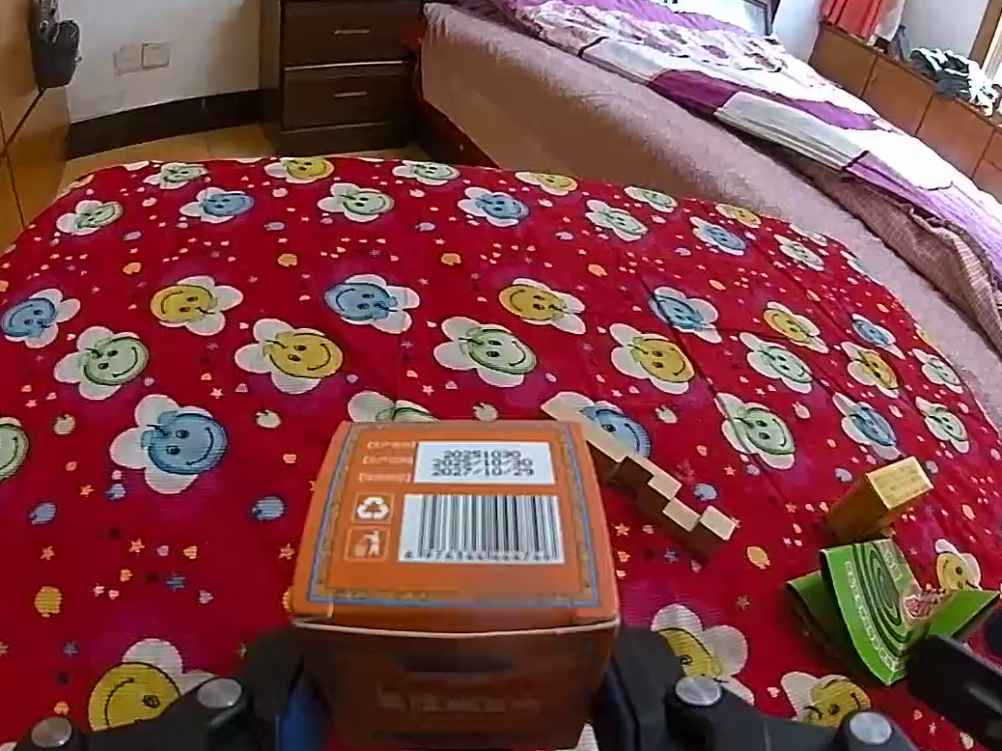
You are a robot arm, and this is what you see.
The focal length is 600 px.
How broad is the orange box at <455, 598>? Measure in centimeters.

4.4 cm

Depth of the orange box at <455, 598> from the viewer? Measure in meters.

0.075 m

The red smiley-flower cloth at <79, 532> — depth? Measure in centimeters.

14.6 cm

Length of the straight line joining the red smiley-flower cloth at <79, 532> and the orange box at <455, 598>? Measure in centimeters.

13.4 cm

